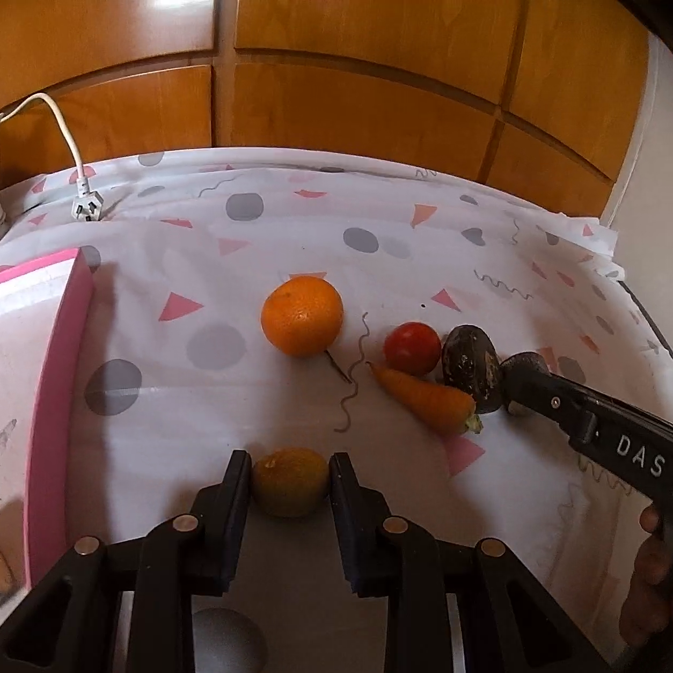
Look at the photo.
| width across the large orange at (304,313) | 4 cm |
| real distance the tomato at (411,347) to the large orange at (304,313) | 6 cm |
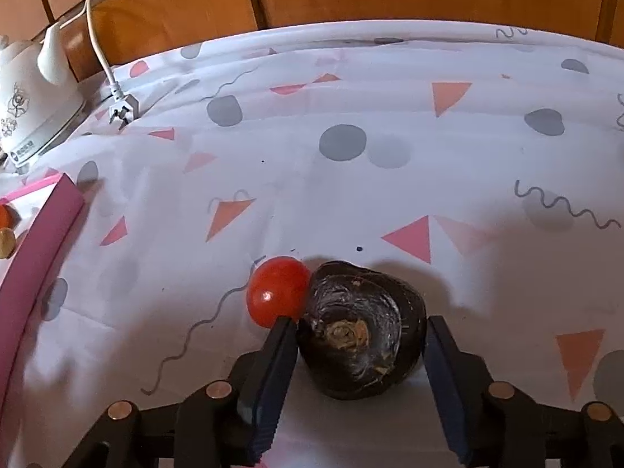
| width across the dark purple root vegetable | 4 cm |
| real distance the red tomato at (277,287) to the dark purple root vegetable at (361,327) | 4 cm |
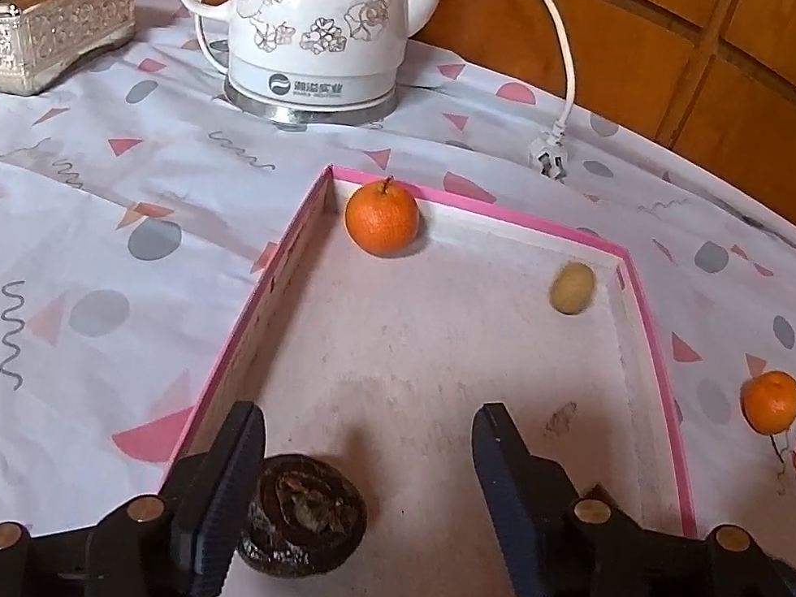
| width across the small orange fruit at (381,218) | 4 cm |
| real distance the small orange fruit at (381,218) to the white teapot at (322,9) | 18 cm |
